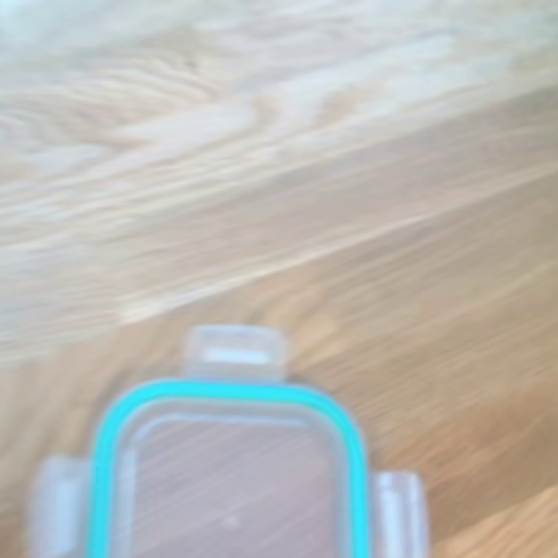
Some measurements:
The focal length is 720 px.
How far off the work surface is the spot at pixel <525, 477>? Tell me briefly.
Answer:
Its height is 0.0 inches.
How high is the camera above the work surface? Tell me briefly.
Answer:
It's 14.1 inches up.
